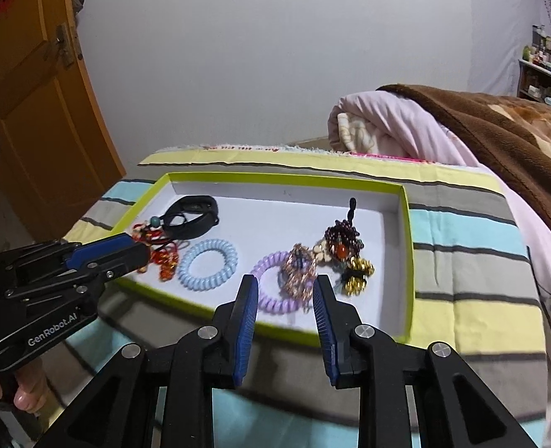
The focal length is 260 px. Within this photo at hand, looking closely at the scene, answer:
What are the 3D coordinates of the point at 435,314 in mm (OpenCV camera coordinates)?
(117, 67, 154)

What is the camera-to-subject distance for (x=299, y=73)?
1.064m

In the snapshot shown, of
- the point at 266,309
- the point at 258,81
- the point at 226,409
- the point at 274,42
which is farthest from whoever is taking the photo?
the point at 258,81

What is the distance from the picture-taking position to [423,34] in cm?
92.7

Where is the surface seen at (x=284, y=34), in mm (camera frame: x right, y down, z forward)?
(33, -852, 926)

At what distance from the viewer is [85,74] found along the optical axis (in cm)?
62.2

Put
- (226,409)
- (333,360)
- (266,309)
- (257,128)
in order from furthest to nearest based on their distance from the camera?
(257,128), (266,309), (226,409), (333,360)

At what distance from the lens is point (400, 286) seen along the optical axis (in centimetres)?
17.1

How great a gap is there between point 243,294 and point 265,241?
133 millimetres

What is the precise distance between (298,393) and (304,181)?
19.1 centimetres

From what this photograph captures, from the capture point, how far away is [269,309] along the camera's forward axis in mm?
180

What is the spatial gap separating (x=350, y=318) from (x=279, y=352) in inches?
3.58

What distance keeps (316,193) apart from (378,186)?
6.3 centimetres

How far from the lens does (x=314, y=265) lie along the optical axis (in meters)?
0.195

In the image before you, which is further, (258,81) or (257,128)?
(257,128)

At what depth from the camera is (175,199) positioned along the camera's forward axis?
315 mm

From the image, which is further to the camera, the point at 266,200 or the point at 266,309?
the point at 266,200

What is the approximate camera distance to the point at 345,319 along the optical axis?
0.088 meters

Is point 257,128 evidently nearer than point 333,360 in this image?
No

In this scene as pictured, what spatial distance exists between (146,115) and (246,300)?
1.298 m

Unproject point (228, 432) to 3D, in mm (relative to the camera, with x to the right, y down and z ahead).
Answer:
(-31, 131, 120)

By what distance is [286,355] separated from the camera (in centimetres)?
15.7

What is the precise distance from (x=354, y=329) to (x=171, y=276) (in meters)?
0.183
